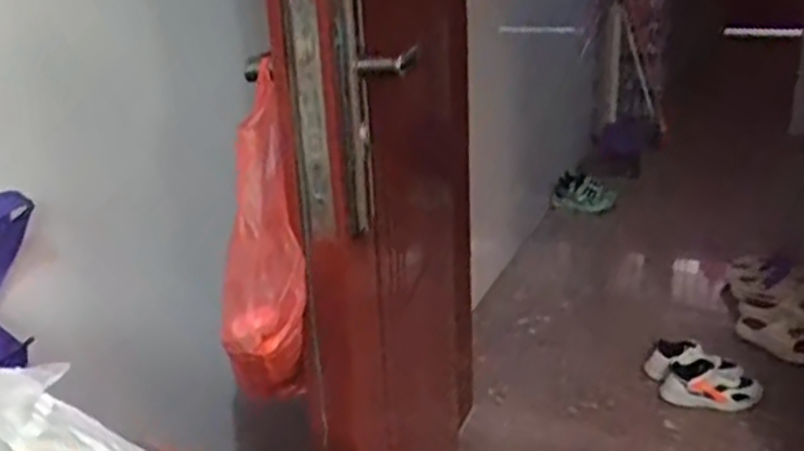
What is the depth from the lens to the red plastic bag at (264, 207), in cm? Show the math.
Opposite edges: (270, 58), (255, 399)
True size across the view ≈ 33.1 cm
Apparent size = √((270 - 255)² + (399 - 58)²) = 341 px
Focal length ≈ 780 px
Distance = focal length · true size / apparent size = 780 · 33.1 / 341 = 75.7 cm
